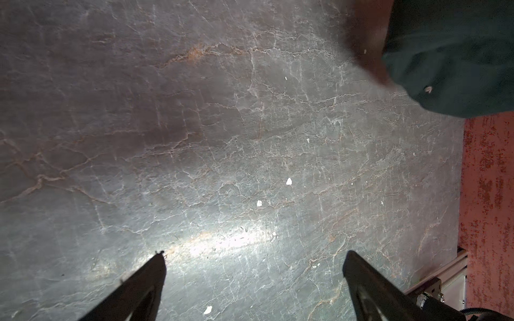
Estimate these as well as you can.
Question: Horizontal and vertical move so the jaws point at the black shorts located at (x=458, y=55)? Round it.
Answer: Right 9 inches, up 4 inches.

